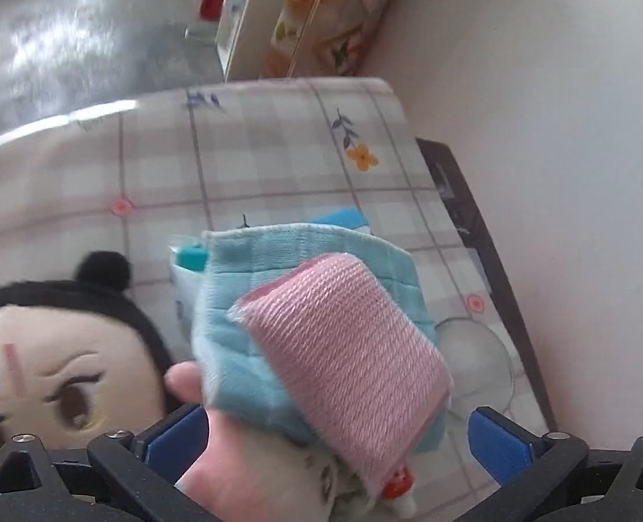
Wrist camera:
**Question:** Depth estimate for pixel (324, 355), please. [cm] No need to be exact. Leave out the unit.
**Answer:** 18

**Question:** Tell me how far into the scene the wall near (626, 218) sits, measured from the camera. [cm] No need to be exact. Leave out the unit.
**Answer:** 41

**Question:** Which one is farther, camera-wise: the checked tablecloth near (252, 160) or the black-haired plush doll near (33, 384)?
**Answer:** checked tablecloth

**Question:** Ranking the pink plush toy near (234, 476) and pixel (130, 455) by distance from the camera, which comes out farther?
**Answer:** pink plush toy near (234, 476)

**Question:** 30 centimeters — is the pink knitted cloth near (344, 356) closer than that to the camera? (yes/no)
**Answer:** Yes

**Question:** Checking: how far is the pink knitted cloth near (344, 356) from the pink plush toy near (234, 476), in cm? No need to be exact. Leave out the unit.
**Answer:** 7

